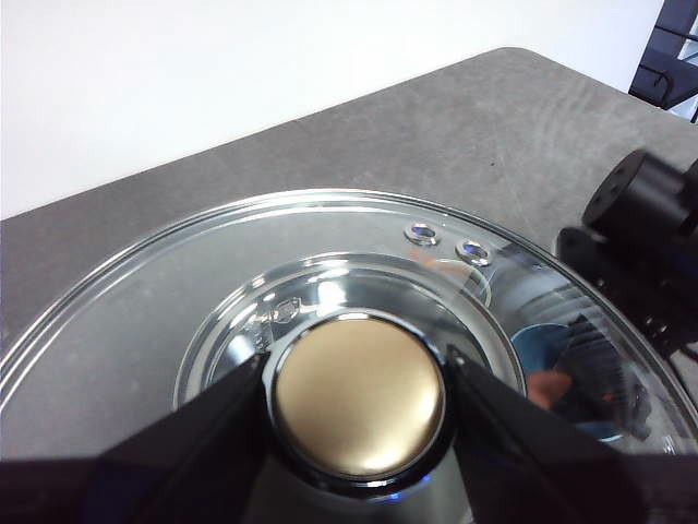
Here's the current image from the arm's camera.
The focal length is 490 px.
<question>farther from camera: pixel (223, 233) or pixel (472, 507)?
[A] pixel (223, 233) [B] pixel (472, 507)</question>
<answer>[A] pixel (223, 233)</answer>
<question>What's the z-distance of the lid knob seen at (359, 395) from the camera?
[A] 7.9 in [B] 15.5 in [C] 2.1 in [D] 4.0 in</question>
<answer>[D] 4.0 in</answer>
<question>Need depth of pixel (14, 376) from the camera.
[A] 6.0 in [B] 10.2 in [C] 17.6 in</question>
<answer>[A] 6.0 in</answer>
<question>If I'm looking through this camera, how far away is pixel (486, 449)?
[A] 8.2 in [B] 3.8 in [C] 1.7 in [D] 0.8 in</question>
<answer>[B] 3.8 in</answer>
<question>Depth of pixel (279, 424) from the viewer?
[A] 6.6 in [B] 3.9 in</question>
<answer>[B] 3.9 in</answer>
